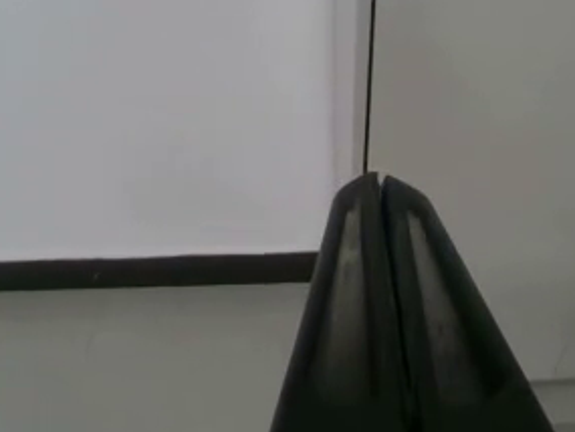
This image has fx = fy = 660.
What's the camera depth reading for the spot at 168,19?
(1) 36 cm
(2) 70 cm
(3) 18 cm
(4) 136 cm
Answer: 2
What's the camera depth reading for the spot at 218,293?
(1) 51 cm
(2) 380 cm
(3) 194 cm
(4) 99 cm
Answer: 4
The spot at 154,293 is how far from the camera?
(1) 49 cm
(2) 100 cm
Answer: 2
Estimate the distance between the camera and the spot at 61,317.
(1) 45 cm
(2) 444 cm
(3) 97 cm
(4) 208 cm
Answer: 3
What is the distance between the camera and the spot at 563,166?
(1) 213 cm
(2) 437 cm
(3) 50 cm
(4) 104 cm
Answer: 3
